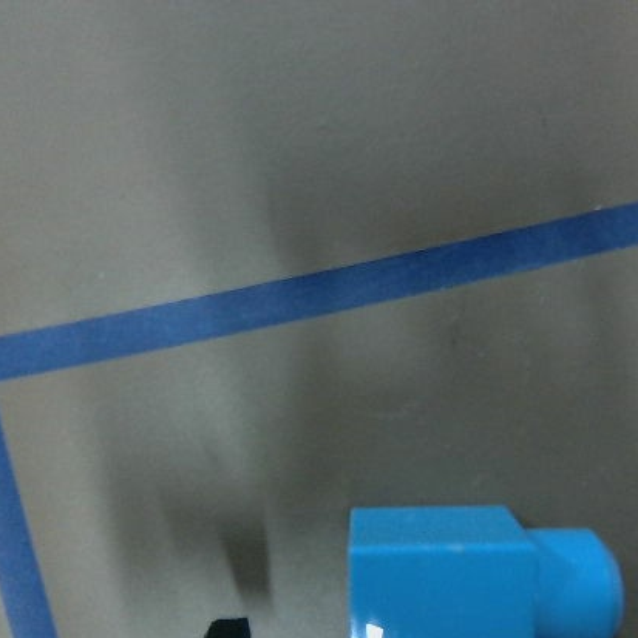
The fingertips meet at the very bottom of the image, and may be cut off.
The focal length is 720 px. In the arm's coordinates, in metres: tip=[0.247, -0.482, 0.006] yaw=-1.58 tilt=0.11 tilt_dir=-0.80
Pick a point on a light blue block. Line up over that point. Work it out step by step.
Light blue block: at (447, 618)
Where the gripper would land: (475, 630)
Error right in the image ≈ -0.008 m
Error up in the image ≈ 0.011 m
Image right, in the arm's axes = (cos(yaw), sin(yaw)) = (cos(-1.58), sin(-1.58)) = (-0.009, -1.000)
Image up, in the arm's axes = (-sin(yaw), cos(yaw)) = (1.000, -0.009)
Move = error right × image right + error up × image up = -0.008 × (-0.009, -1.000) + 0.011 × (1.000, -0.009) = (0.011, 0.008) m
Goal = tip + move = (0.247, -0.482) + (0.011, 0.008) = (0.258, -0.474) m
Distance to move = √(0.011² + 0.008²) = 0.014 m
Already lined up (within 0.02 m)? 0.014 < 0.02, so yes
